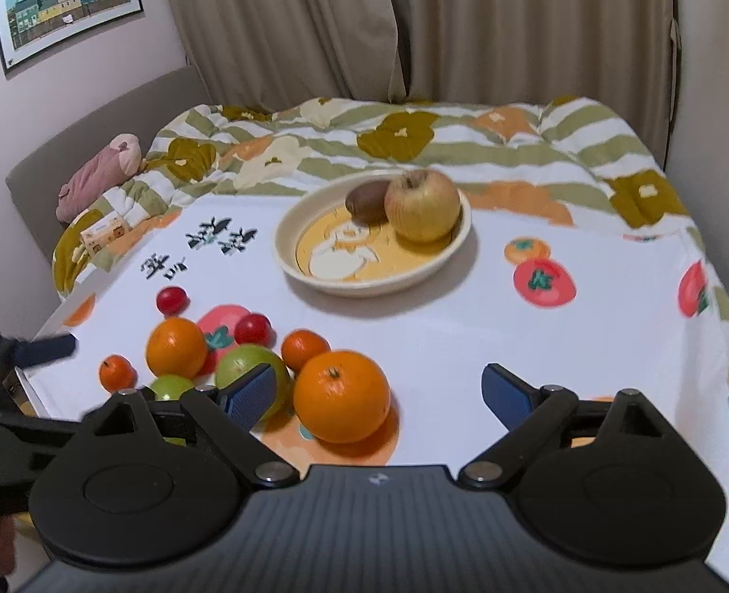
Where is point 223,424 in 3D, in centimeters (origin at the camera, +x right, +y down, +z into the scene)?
(-3.3, 3.0, 7.5)

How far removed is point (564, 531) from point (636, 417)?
0.051m

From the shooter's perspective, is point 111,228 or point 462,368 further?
point 111,228

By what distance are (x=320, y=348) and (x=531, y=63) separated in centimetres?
128.6

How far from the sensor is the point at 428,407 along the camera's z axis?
0.756ft

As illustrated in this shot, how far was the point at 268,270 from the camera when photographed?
367 millimetres

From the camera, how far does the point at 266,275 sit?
0.362m

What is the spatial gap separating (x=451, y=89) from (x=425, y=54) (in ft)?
0.582

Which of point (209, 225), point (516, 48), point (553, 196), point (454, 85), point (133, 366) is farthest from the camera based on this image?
point (454, 85)

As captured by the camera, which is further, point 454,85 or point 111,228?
point 454,85

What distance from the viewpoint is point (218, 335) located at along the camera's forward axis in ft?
1.031

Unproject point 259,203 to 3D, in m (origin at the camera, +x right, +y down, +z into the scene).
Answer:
(-0.151, -0.133, 0.484)

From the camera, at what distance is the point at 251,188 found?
0.939 metres

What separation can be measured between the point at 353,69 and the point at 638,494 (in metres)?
1.438

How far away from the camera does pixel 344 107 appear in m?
1.191

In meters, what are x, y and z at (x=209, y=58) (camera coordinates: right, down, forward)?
(-0.791, -1.180, 1.366)

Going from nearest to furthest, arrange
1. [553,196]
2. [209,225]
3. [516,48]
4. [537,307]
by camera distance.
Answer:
[537,307] → [209,225] → [553,196] → [516,48]

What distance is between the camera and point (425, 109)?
1.134 m

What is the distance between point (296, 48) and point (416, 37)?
52.9 centimetres

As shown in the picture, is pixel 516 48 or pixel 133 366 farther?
pixel 516 48

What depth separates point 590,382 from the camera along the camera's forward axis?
21.3cm

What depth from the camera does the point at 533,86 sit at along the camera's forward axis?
1.032 metres

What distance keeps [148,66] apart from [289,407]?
1.811 meters
